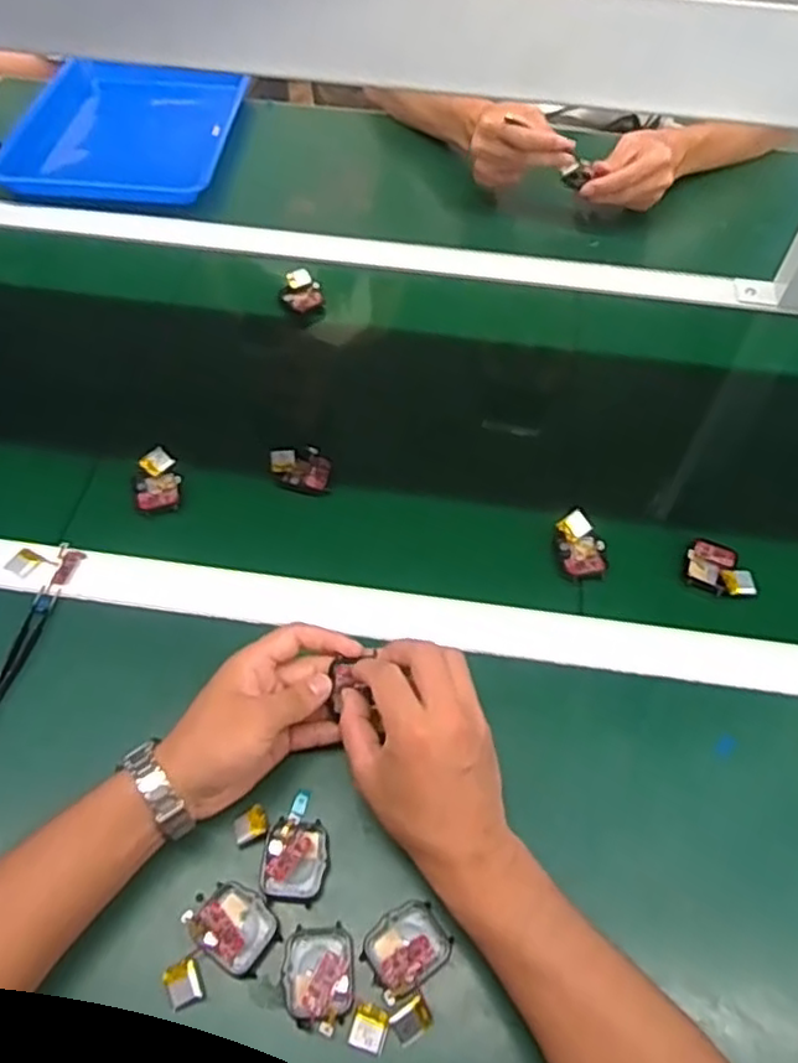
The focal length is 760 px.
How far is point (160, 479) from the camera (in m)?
0.620
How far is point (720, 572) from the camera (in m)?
0.595
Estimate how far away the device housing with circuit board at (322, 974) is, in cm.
43.0
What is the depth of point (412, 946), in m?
0.434
